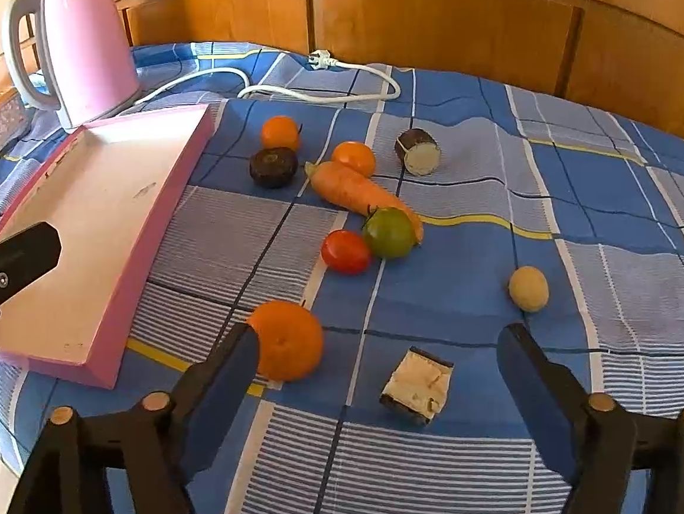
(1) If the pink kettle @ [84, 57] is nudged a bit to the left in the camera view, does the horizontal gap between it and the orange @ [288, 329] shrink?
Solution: No.
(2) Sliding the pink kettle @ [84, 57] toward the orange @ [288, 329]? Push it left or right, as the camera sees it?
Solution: Right.
